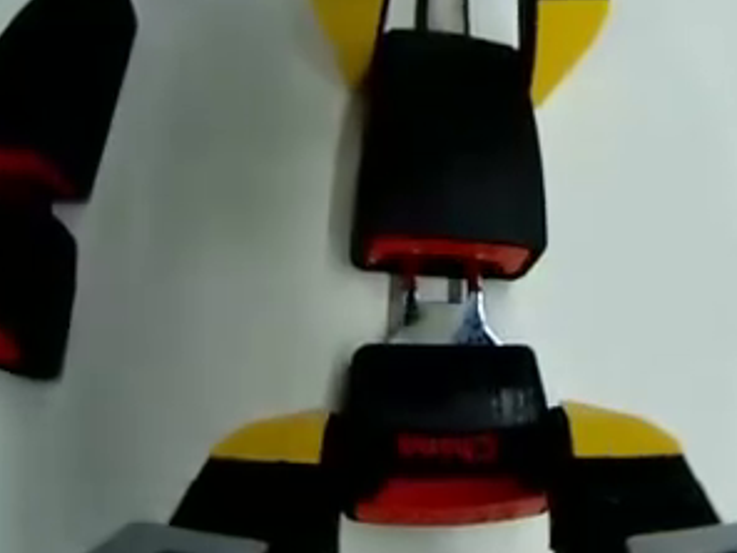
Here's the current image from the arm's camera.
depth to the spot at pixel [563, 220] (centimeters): 15.9
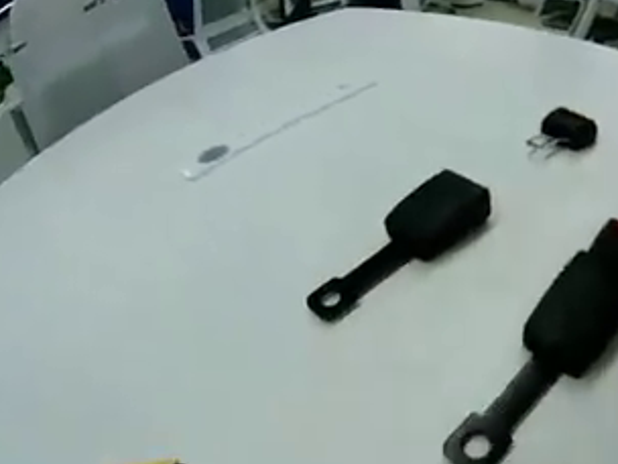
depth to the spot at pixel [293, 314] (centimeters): 28.7
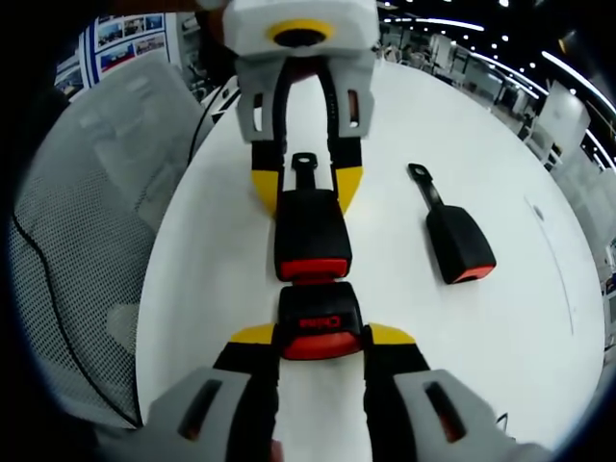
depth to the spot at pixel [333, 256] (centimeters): 12.2
